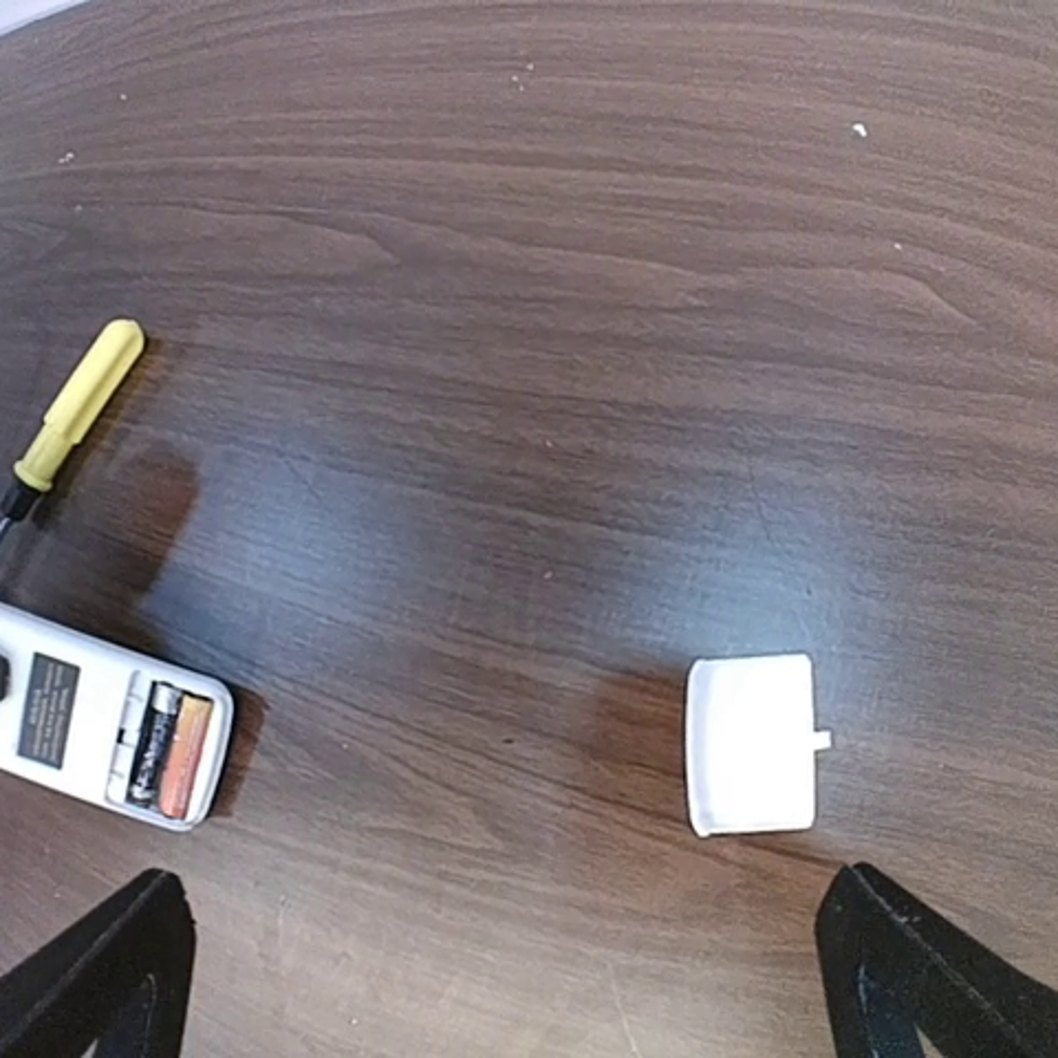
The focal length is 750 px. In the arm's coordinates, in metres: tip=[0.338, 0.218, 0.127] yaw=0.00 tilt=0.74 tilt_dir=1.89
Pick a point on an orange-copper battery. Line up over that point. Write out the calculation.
Orange-copper battery: pixel (179, 776)
Where the gripper would land: (621, 825)
Error right in the picture ≈ -0.139 m
Error up in the picture ≈ 0.011 m
Picture right, in the arm's axes = (cos(yaw), sin(yaw)) = (cos(0.00), sin(0.00)) = (1.000, 0.000)
Picture up, in the arm's axes = (-sin(yaw), cos(yaw)) = (0.000, 1.000)
Move = error right × picture right + error up × picture up = -0.139 × (1.000, 0.000) + 0.011 × (0.000, 1.000) = (-0.139, 0.011) m
New position = tip + move = (0.338, 0.218) + (-0.139, 0.011) = (0.199, 0.229) m
Length of the move = √((-0.139)² + 0.011²) = 0.139 m
Lined up before the move (within 0.02 m)? 0.139 ≥ 0.02, so no
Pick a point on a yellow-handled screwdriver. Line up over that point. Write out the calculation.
Yellow-handled screwdriver: pixel (115, 351)
Where the gripper would land: (621, 825)
Error right in the picture ≈ -0.191 m
Error up in the picture ≈ 0.177 m
Picture right, in the arm's axes = (cos(yaw), sin(yaw)) = (cos(0.00), sin(0.00)) = (1.000, 0.000)
Picture up, in the arm's axes = (-sin(yaw), cos(yaw)) = (0.000, 1.000)
Move = error right × picture right + error up × picture up = -0.191 × (1.000, 0.000) + 0.177 × (0.000, 1.000) = (-0.191, 0.177) m
New position = tip + move = (0.338, 0.218) + (-0.191, 0.177) = (0.147, 0.395) m
Length of the move = √((-0.191)² + 0.177²) = 0.260 m
Lined up before the move (within 0.02 m)? 0.260 ≥ 0.02, so no
